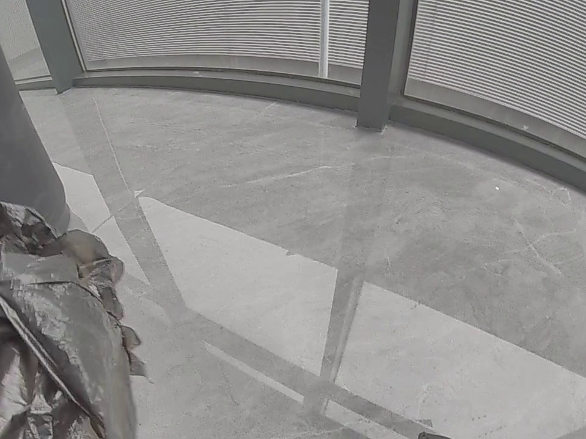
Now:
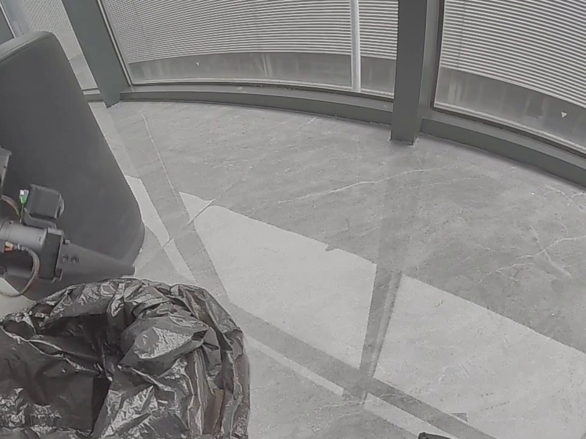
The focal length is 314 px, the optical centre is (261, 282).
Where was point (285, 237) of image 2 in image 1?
[230, 224]
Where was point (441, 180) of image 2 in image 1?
[412, 168]
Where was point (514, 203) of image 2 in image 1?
[494, 195]
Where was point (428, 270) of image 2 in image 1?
[400, 265]
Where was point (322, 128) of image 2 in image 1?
[282, 113]
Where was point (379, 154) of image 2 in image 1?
[343, 140]
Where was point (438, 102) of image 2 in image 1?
[408, 91]
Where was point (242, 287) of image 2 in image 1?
[174, 283]
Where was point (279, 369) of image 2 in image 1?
[213, 387]
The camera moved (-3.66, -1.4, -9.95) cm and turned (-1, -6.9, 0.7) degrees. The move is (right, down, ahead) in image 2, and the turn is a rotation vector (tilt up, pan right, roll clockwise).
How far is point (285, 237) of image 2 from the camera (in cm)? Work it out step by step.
In image 1: (230, 224)
Lens distortion: small
Corrected for the turn = (230, 224) rotated by (1, 6.9, -0.7) degrees = (267, 219)
Disparity in x = 267 - 285 = -18 px
Pixels from centre = 267 - 261 = 6 px
Depth = (focal length * move right - pixels from centre * move ahead) / disparity = (314 * (-3.66) - 6 * (-9.95)) / (-18) = (-1149.24 - (-59.7)) / (-18) = -1089.54 / (-18) = 60.5 cm
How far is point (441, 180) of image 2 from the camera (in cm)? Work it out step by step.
In image 1: (412, 168)
Lens distortion: too large to triangulate
Depth ~ 62.6 cm
